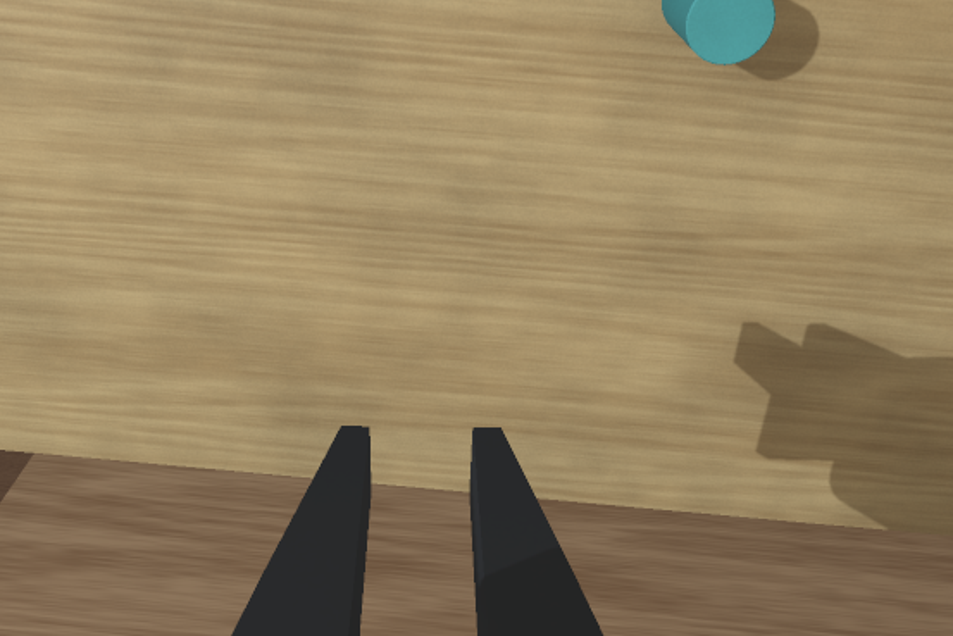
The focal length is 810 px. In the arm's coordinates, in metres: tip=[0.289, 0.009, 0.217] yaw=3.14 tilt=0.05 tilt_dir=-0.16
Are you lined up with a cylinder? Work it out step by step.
Cylinder: at (717, 11)
Going straight down, the gripper lands at: (446, 144)
Offset right in the picture ≈ 0.069 m
Offset up in the picture ≈ 0.050 m
Picture right, in the arm's axes = (cos(yaw), sin(yaw)) = (cos(3.14), sin(3.14)) = (-1.000, 0.002)
Picture up, in the arm's axes = (-sin(yaw), cos(yaw)) = (-0.002, -1.000)
Move = offset right × picture right + offset up × picture up = 0.069 × (-1.000, 0.002) + 0.050 × (-0.002, -1.000) = (-0.069, -0.050) m
New position = tip + move = (0.289, 0.009) + (-0.069, -0.050) = (0.220, -0.041) m
Length of the move = √((-0.069)² + (-0.050)²) = 0.085 m
Lined up (within 0.02 m)? 0.085 ≥ 0.02, so no
